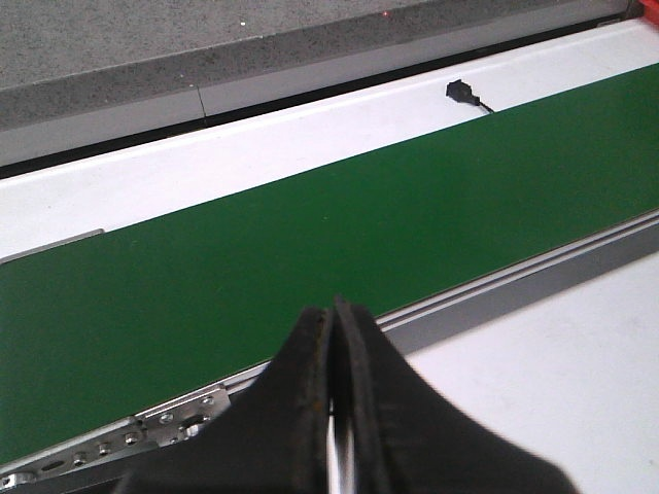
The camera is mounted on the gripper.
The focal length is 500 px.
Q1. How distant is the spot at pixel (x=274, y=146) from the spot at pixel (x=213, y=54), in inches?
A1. 4.3

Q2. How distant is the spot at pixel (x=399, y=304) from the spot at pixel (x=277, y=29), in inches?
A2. 13.0

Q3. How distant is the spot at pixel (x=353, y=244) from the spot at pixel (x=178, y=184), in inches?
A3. 9.1

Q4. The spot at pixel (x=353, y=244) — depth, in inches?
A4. 14.5

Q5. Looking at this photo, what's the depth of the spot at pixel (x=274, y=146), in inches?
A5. 21.5

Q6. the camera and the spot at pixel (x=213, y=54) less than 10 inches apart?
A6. no

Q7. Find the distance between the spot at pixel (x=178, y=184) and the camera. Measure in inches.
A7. 20.2

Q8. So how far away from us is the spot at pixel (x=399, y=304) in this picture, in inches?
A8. 13.1

